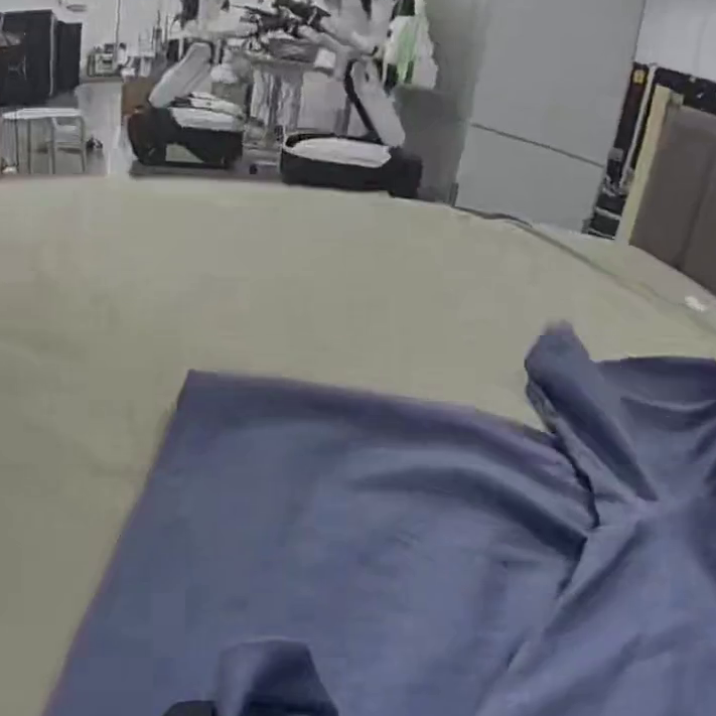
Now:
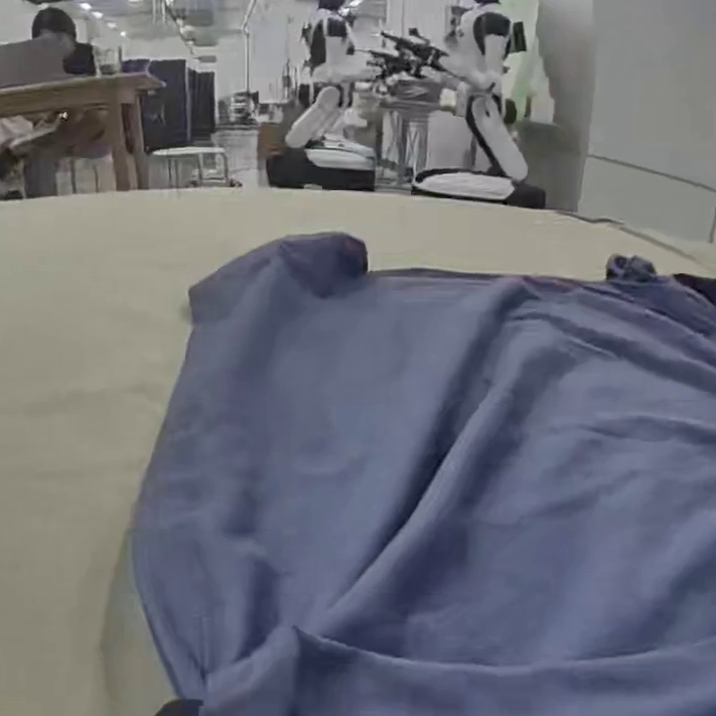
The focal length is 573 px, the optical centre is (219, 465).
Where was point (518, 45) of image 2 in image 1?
[405, 9]
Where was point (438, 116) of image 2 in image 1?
[312, 76]
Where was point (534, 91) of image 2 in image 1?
[417, 56]
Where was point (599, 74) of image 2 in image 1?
[490, 43]
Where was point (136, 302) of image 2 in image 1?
out of view
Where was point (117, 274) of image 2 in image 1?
out of view
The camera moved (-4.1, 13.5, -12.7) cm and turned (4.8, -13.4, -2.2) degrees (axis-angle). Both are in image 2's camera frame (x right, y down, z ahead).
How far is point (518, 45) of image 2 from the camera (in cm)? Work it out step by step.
Same point in image 1: (405, 9)
Lens distortion: too large to triangulate
Depth ≈ 211.2 cm
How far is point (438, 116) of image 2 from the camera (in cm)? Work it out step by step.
Same point in image 1: (312, 76)
Lens distortion: too large to triangulate
Depth ≈ 298.8 cm
